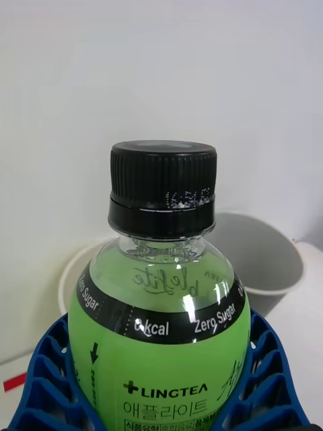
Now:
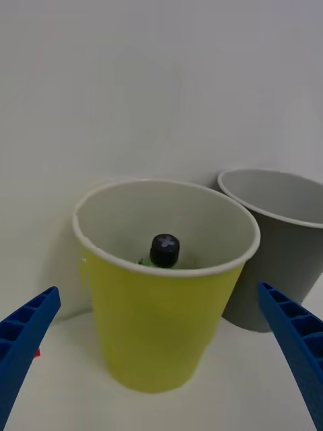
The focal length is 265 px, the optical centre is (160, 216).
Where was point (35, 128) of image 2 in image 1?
[22, 225]
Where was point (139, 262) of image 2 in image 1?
[117, 305]
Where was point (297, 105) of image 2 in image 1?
[263, 161]
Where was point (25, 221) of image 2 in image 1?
[16, 289]
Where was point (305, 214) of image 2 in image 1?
[263, 258]
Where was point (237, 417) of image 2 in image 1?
out of view
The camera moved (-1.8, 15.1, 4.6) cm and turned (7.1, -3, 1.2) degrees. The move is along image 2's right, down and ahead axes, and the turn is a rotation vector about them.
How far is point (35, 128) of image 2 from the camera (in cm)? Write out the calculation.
Same point in image 1: (22, 225)
Lens distortion: small
Corrected for the turn = (22, 225) rotated by (-7.1, 3, -1.2) degrees = (38, 260)
Disparity in y = 260 - 128 = 132 px
Pixels from centre = 260 - 216 = 44 px
Depth = (focal length * move down - pixels from centre * move ahead) / disparity = (265 * 15.1 - 44 * 4.6) / 132 = (4001.5 - 202.4) / 132 = 3799.1 / 132 = 28.8 cm
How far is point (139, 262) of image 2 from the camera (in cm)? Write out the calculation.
Same point in image 1: (117, 305)
Lens distortion: small
Corrected for the turn = (117, 305) rotated by (-7.1, 3, -1.2) degrees = (132, 343)
Disparity in y = 343 - 262 = 81 px
Pixels from centre = 343 - 216 = 127 px
Depth = (focal length * move down - pixels from centre * move ahead) / disparity = (265 * 15.1 - 127 * 4.6) / 81 = (4001.5 - 584.2) / 81 = 3417.3 / 81 = 42.2 cm
